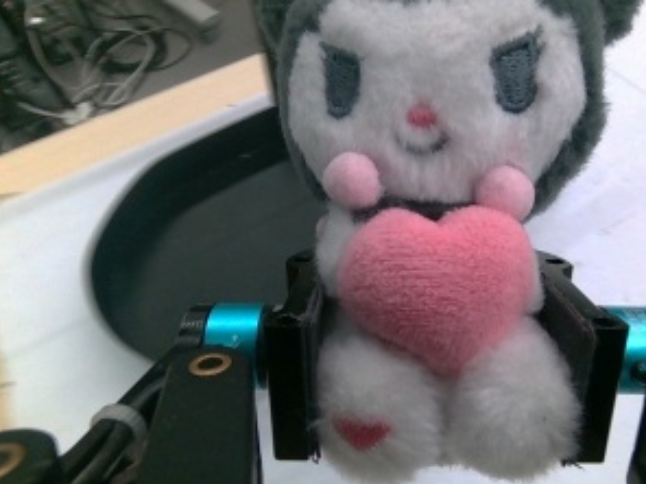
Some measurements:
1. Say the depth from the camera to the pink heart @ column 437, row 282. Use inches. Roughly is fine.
Roughly 2 inches from the viewpoint.
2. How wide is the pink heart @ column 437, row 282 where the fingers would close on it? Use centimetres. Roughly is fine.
Just about 2 centimetres.
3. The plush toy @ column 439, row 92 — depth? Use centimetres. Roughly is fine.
That's 6 centimetres.
